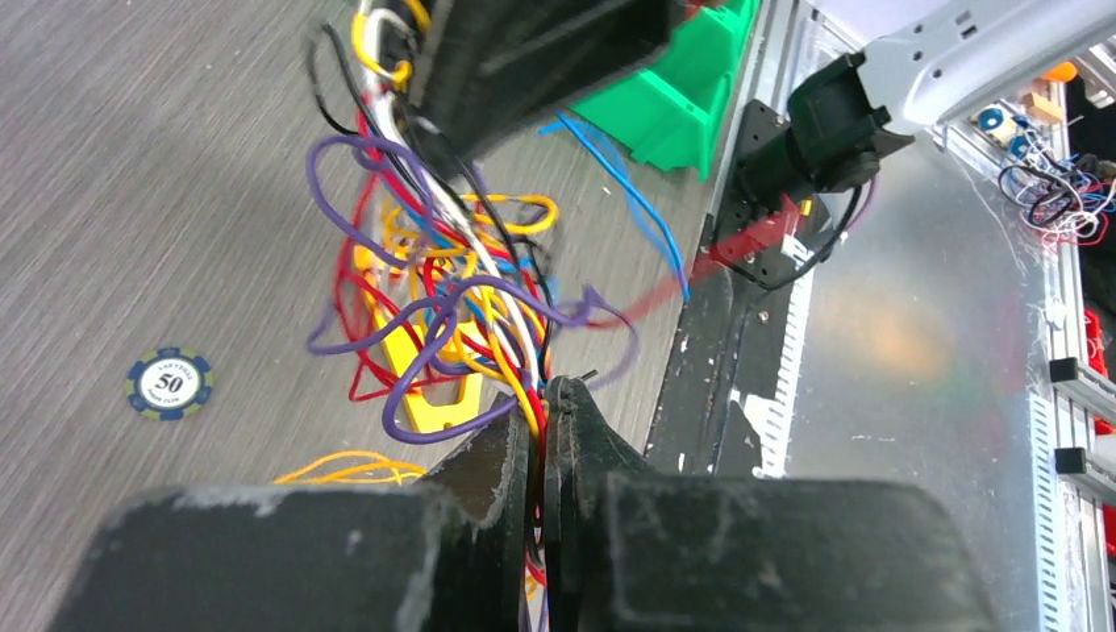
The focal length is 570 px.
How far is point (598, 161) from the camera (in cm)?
48.1
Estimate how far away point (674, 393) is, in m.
0.446
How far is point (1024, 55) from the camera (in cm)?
35.0
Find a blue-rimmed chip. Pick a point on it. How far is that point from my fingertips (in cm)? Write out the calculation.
Where the fingertips would meet: pixel (545, 387), depth ≈ 14.9 cm
Blue-rimmed chip: pixel (169, 385), depth ≈ 30.6 cm
Forward = object depth − fingertip depth = 30.6 − 14.9 = 15.7 cm
Right of the fingertips ≈ -20.8 cm
Down from the fingertips ≈ 1.8 cm
Straight-line distance = √(forward² + right² + down²) = √(15.7² + (-20.8)² + 1.8²) = 26.1 cm
